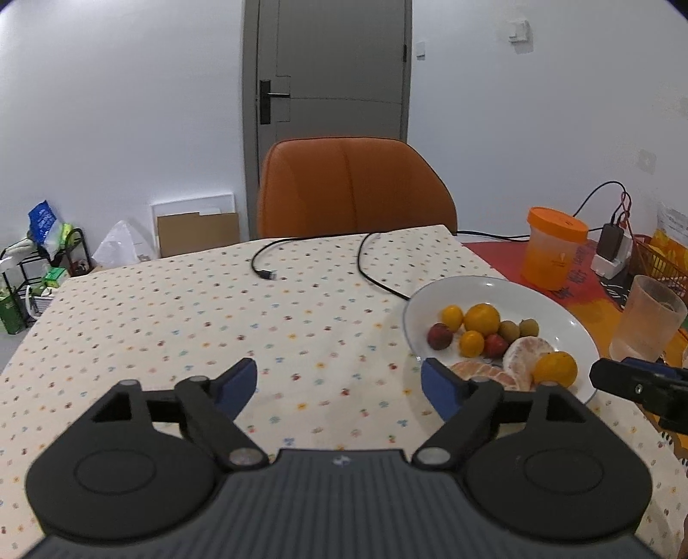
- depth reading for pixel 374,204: 0.695m
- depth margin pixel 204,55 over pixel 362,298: 0.766m
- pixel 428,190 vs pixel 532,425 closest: Pixel 532,425
